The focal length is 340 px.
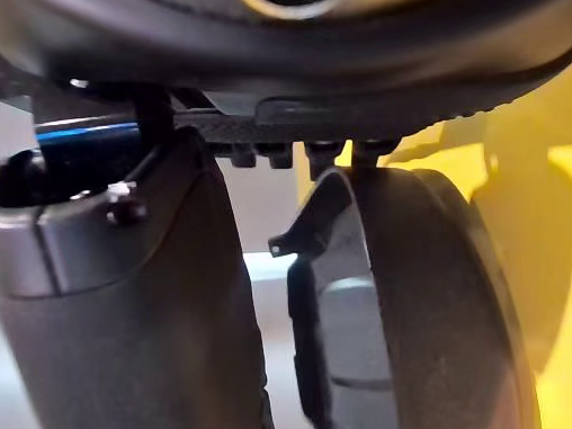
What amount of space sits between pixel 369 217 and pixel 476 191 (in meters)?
0.060

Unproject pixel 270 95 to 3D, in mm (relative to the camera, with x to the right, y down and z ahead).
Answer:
(-3, -22, 62)

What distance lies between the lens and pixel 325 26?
0.177 ft

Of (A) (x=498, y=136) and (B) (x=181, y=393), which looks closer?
(B) (x=181, y=393)

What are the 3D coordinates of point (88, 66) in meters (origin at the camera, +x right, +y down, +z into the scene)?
(-0.035, -0.026, 0.058)

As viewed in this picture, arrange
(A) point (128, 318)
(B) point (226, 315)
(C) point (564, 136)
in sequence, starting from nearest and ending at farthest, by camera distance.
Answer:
(A) point (128, 318), (B) point (226, 315), (C) point (564, 136)

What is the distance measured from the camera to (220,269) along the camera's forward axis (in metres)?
0.076

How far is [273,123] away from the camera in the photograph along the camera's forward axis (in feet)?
0.248

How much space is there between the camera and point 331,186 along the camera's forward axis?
0.137m

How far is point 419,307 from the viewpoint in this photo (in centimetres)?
9.9

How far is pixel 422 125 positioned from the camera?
0.261 ft

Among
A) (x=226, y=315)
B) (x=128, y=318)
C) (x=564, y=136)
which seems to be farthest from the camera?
(x=564, y=136)

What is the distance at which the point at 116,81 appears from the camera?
0.060 metres

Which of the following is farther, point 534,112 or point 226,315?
point 534,112

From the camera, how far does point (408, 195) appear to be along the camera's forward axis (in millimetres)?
116

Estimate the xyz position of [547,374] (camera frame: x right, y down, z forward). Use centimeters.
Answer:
(9.0, 5.5, 12.3)

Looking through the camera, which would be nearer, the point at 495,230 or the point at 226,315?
the point at 226,315

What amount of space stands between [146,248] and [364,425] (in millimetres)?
168

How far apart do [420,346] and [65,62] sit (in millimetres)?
106

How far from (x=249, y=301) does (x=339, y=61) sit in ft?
0.213

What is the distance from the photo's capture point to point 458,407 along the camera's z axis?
96mm

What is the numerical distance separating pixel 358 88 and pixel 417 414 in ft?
0.276

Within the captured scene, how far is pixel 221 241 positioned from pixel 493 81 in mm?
63
